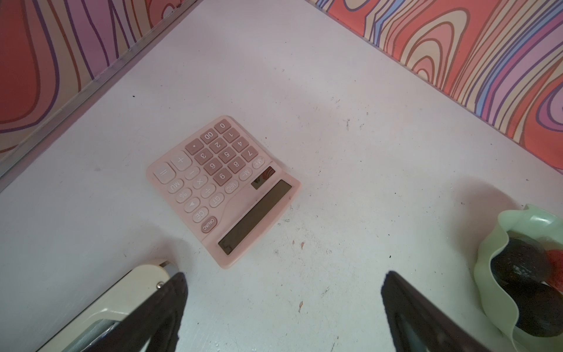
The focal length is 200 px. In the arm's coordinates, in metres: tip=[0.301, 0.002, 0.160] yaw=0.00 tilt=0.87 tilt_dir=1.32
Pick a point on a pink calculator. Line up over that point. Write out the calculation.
Pink calculator: pixel (219, 189)
Going straight down, the gripper lands at: (245, 267)
Gap right in the image ≈ -0.037 m
Gap up in the image ≈ 0.078 m
Image right, in the arm's axes = (cos(yaw), sin(yaw)) = (cos(0.00), sin(0.00)) = (1.000, 0.000)
Image up, in the arm's axes = (-sin(yaw), cos(yaw)) = (0.000, 1.000)
Move = gap right × image right + gap up × image up = -0.037 × (1.000, 0.000) + 0.078 × (0.000, 1.000) = (-0.037, 0.078) m
New position = tip + move = (0.301, 0.002) + (-0.037, 0.078) = (0.264, 0.080) m
Distance to move = √((-0.037)² + 0.078²) = 0.086 m
Lined up before moving (within 0.02 m)? 0.086 ≥ 0.02, so no
